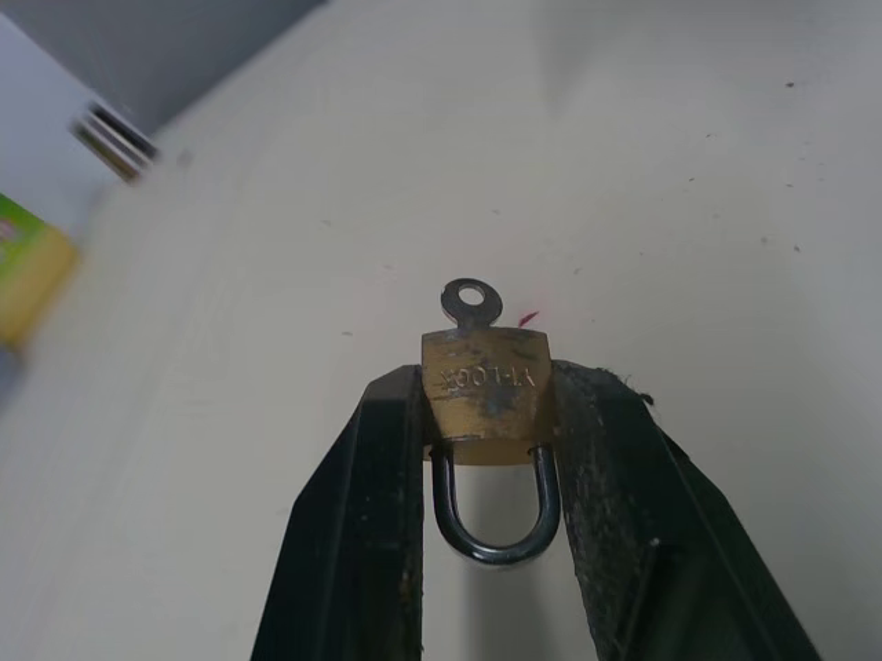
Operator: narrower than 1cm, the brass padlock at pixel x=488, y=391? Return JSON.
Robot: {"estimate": false}
